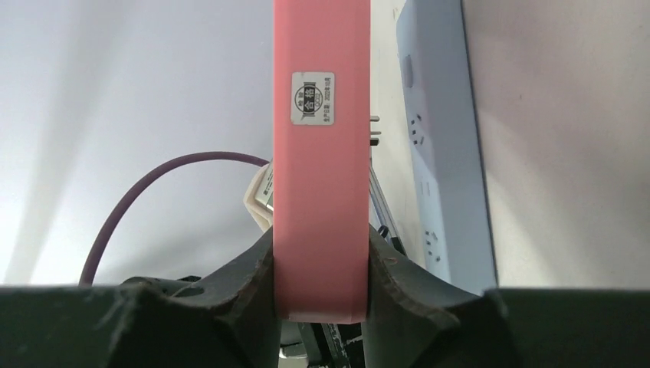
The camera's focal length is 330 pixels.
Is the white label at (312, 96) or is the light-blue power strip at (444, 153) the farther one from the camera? The light-blue power strip.
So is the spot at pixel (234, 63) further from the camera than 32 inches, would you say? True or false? False.
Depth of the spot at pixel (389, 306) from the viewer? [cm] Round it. About 7 centimetres.
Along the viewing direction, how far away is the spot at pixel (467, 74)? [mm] About 159 millimetres.
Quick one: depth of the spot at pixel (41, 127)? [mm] About 581 millimetres.
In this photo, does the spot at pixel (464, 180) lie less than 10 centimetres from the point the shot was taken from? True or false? False.
